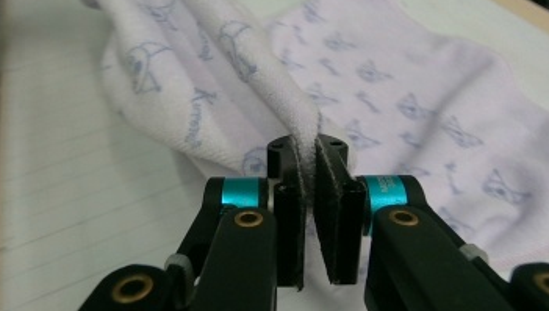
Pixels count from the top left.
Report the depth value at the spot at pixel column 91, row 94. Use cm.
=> 29.3
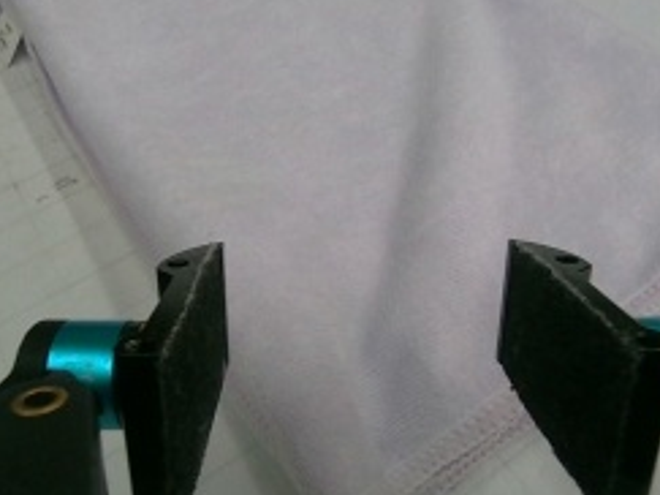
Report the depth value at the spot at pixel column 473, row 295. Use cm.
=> 16.5
